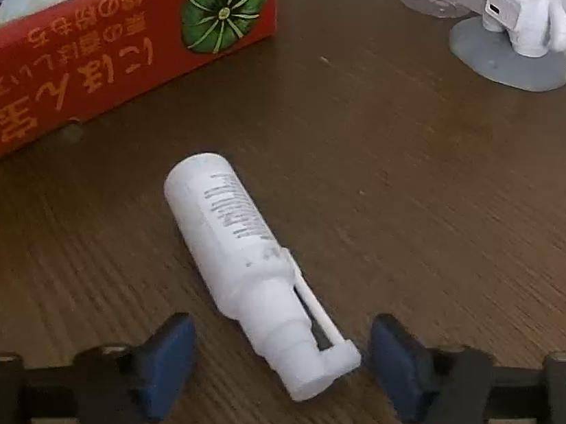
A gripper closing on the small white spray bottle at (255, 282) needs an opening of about 0.029 meters.
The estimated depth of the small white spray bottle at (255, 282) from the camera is 0.161 meters.
